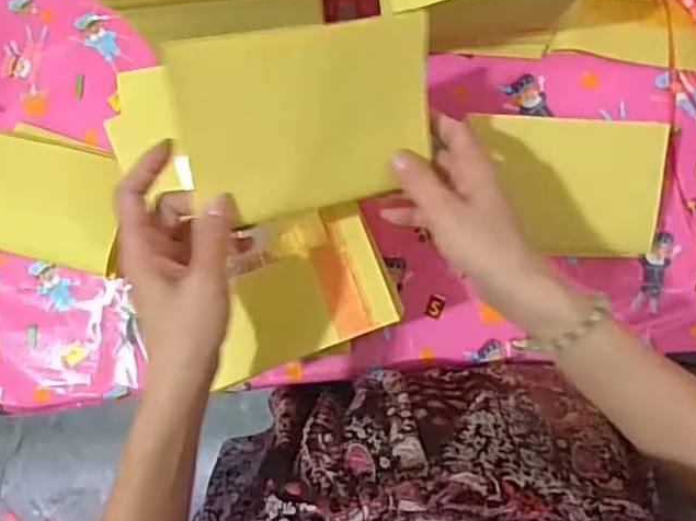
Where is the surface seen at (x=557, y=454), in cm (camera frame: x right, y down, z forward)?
(13.4, 12.4, 43.8)

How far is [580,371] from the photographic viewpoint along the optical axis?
38.6cm

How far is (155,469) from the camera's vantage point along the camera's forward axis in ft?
1.19

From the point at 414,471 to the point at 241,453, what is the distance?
289mm

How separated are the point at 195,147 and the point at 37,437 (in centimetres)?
127.5

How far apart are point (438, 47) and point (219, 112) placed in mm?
324

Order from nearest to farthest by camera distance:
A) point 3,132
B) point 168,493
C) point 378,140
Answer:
1. point 168,493
2. point 378,140
3. point 3,132

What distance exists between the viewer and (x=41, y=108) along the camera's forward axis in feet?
2.12

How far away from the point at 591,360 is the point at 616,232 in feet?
0.74

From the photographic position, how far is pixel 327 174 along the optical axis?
0.41 meters

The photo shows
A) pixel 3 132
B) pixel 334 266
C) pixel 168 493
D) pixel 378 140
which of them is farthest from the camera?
pixel 3 132

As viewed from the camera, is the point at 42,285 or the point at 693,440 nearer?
the point at 693,440

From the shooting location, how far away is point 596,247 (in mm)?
567

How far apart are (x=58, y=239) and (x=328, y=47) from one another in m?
0.40

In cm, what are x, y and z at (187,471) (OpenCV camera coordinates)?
(-9.4, 12.1, 38.5)

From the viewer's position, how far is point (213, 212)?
39.1 centimetres

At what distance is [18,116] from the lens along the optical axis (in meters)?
0.64

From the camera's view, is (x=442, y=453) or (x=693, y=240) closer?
(x=442, y=453)

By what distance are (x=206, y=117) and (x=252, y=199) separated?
58 millimetres

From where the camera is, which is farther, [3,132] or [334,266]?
[3,132]

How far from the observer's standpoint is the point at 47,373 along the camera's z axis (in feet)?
2.09

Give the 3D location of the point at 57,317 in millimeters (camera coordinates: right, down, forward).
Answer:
(-288, 55, 639)

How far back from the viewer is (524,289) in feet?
1.26
